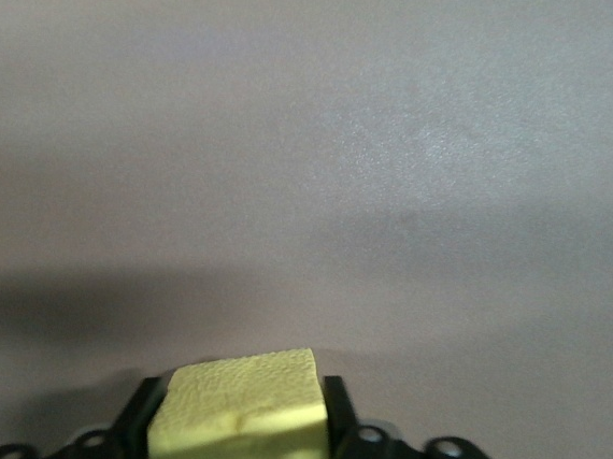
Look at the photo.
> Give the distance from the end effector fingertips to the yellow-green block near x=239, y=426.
3.9cm
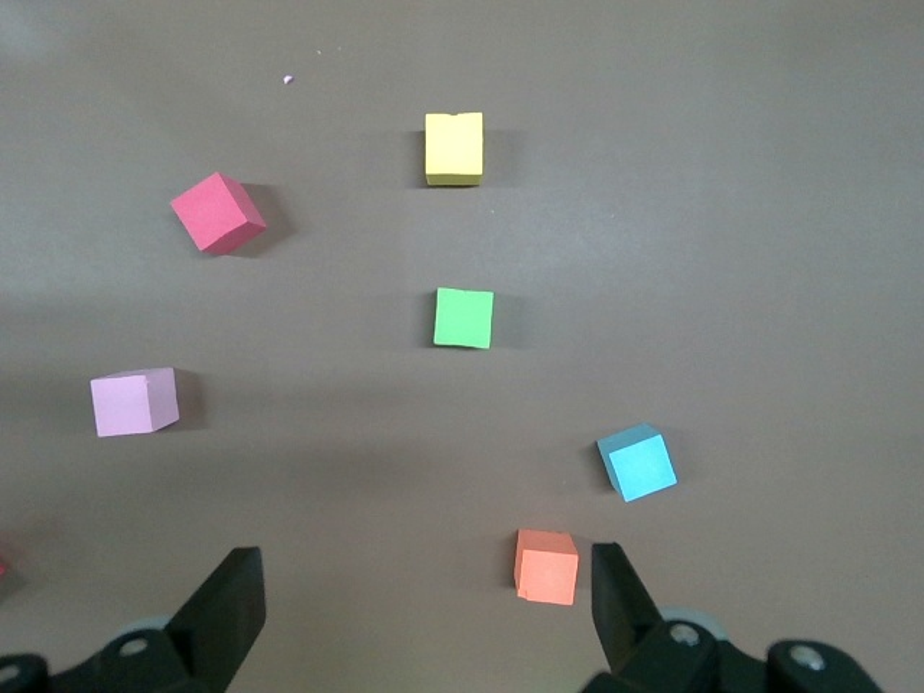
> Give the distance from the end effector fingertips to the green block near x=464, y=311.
44.0cm
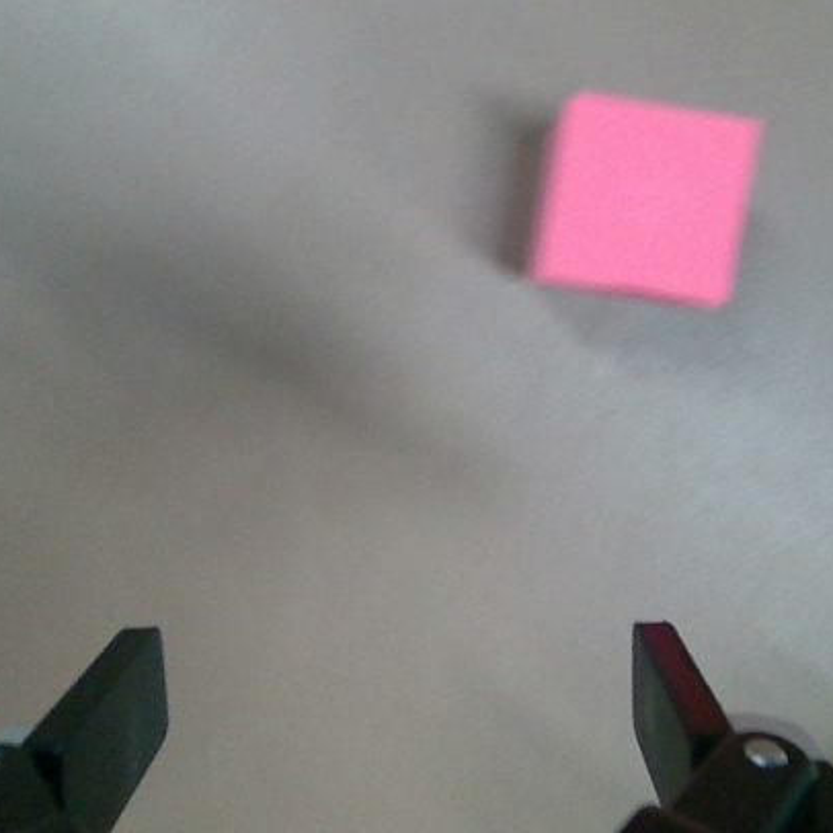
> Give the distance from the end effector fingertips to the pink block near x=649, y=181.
15.5cm
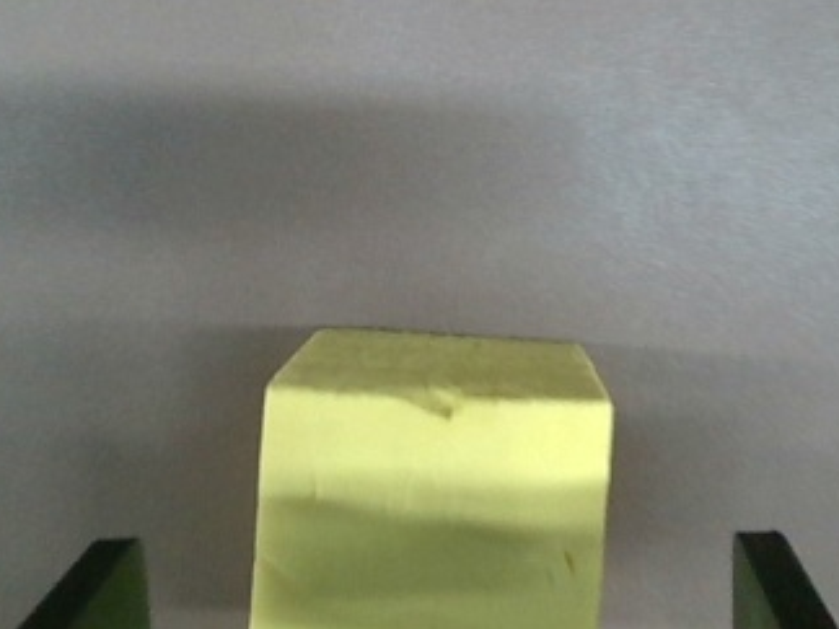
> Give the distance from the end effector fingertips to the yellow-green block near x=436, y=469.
1.5cm
